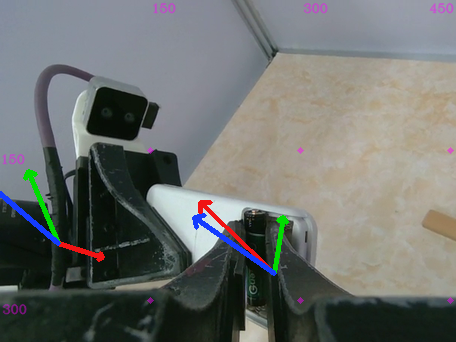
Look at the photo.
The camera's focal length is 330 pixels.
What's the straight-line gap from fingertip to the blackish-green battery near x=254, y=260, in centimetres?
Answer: 1.9 cm
